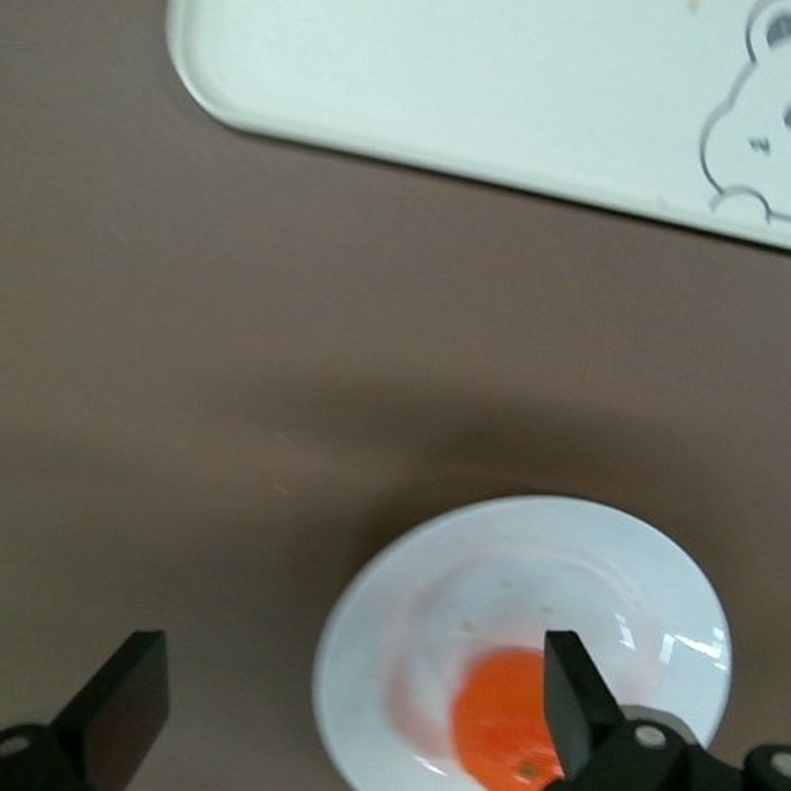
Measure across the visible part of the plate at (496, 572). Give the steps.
True size ~ 21.7 cm
Edges: (313, 679), (717, 599)
Size in pixels = sqrt((717 - 313)**2 + (679 - 599)**2) = 412 px
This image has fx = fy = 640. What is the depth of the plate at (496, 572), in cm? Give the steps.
Distance = focal length * true size / size in pixels = 640 * 21.7 / 412 = 33.7 cm
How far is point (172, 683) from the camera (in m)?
0.374
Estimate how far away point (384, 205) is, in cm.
31.1
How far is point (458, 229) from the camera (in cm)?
31.5
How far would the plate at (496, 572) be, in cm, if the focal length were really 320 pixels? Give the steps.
Distance = focal length * true size / size in pixels = 320 * 21.7 / 412 = 16.9 cm
